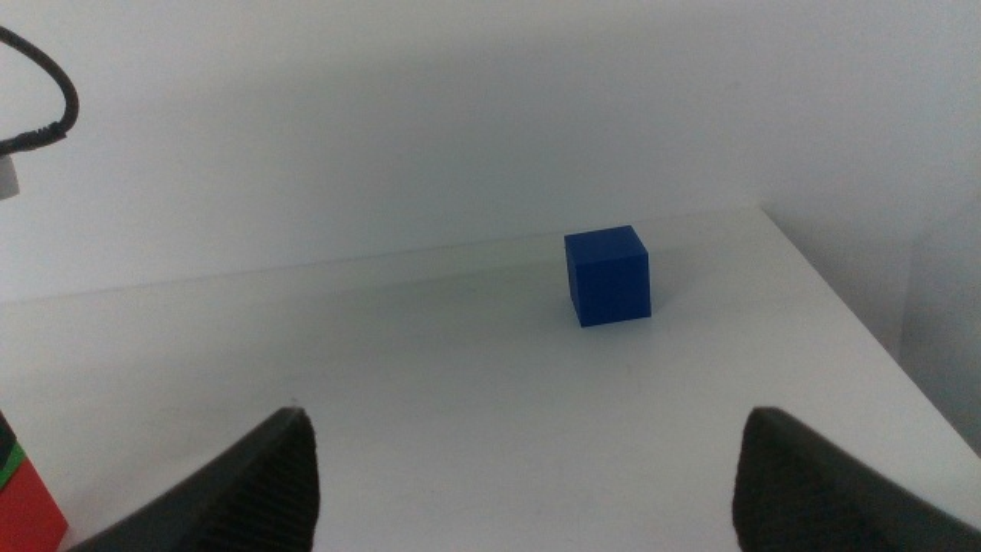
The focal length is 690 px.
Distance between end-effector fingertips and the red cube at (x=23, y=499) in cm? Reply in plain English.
It measures 33.3 cm.
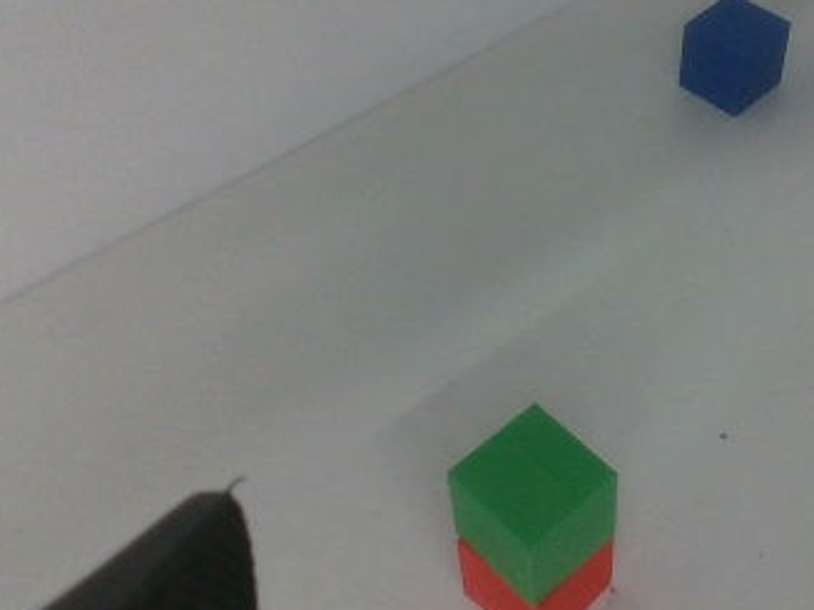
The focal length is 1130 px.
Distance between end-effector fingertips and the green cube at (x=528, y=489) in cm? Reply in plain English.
It measures 34.6 cm.
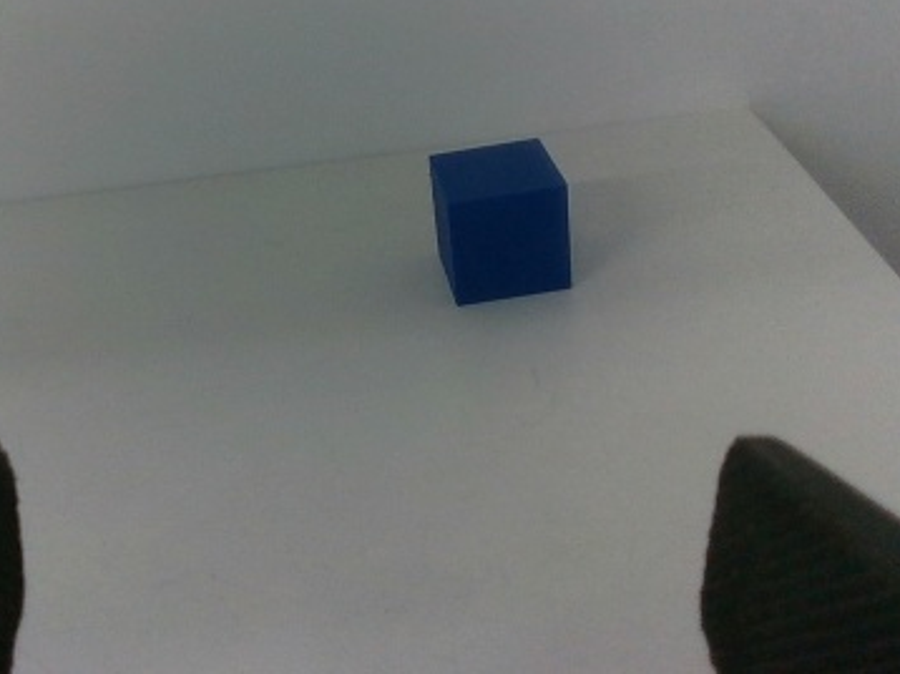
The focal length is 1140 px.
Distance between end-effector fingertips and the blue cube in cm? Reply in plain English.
It measures 36.2 cm.
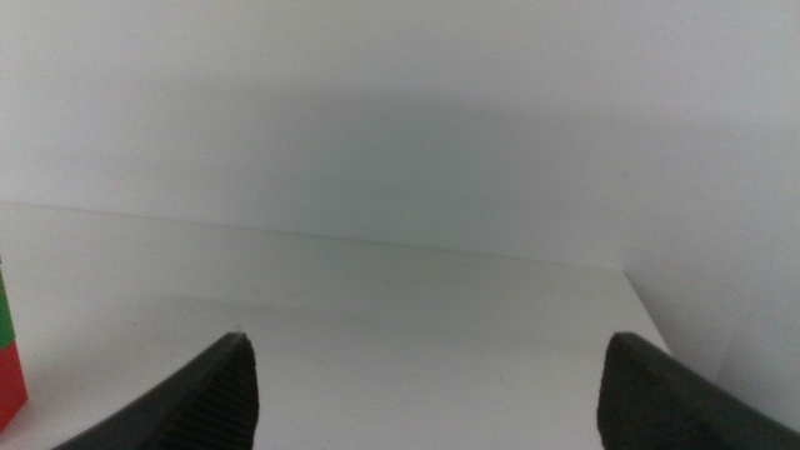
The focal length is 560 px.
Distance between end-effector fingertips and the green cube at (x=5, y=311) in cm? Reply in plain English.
It measures 33.0 cm.
